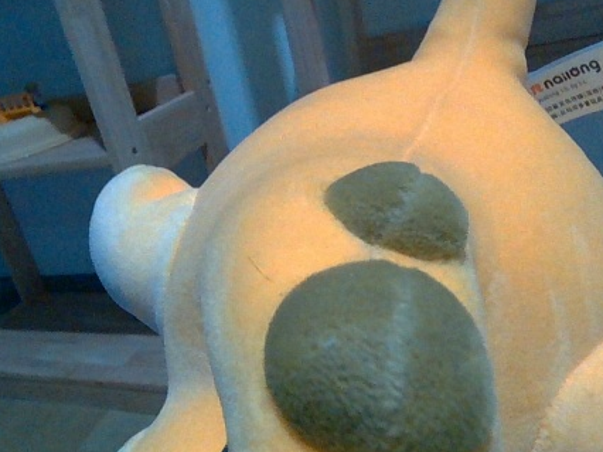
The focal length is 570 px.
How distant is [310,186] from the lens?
7.9 cm

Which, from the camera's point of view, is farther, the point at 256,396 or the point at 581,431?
the point at 581,431

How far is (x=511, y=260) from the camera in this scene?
0.115m

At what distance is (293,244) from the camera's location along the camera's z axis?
0.071 metres

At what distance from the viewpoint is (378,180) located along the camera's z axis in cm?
7.4

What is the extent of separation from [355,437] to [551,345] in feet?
0.252

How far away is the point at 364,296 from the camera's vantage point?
0.063 metres

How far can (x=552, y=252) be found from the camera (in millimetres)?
122

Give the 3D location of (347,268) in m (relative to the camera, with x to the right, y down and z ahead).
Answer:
(0.005, 0.005, 0.066)

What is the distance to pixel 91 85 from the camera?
72.4 centimetres

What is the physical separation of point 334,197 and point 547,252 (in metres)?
0.067

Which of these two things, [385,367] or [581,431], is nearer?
[385,367]

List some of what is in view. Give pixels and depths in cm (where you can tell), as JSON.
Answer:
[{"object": "white paper tag", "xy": [579, 80]}, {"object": "large orange-yellow plush animal", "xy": [398, 323], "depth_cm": 6.0}]

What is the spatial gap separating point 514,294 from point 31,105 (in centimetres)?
98.6

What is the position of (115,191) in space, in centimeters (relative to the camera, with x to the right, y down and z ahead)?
(-6.4, -1.2, 19.1)

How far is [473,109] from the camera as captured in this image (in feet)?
0.462

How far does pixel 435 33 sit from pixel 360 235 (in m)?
0.117
